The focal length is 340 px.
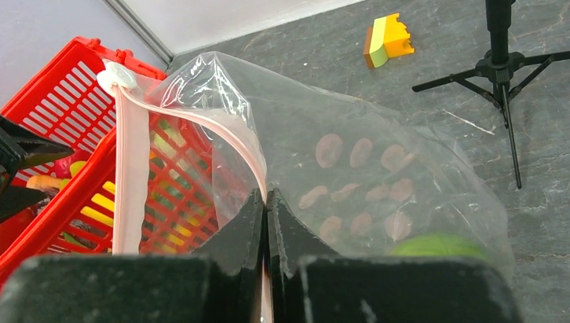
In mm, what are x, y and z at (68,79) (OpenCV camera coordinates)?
(-409, -154, 616)

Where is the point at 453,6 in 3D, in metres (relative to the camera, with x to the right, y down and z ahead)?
(0.258, -0.238, 0.527)

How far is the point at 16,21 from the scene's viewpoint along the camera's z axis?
0.684m

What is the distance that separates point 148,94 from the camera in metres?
0.153

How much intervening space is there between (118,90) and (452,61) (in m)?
0.456

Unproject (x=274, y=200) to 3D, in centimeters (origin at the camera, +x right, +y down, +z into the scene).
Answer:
(-0.4, 1.4, 12.5)

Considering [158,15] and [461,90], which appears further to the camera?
[158,15]

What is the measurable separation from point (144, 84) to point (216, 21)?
0.758 m

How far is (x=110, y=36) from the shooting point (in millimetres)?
859

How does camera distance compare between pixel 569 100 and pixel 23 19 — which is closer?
pixel 569 100

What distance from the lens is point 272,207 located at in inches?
4.67

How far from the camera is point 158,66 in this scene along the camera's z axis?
986mm

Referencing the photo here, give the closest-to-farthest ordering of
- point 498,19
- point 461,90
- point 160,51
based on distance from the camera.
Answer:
point 498,19 → point 461,90 → point 160,51

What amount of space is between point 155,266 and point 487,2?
0.358m

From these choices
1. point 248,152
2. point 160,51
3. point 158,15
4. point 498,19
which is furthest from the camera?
point 160,51

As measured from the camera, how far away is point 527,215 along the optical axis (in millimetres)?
331

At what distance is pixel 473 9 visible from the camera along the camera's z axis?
506mm

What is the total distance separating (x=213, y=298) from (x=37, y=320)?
0.65 inches

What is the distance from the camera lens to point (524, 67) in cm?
39.3

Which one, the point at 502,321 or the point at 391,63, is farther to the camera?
the point at 391,63

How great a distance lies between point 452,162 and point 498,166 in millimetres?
43

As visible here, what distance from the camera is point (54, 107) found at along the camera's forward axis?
0.623 m

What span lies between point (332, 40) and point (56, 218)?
523 mm
